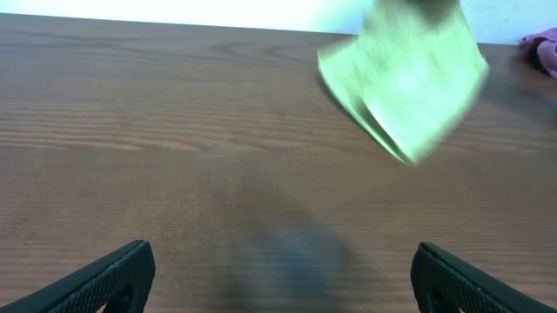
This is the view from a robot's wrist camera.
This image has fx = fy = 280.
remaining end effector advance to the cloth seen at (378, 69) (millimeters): 326
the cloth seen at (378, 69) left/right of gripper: right
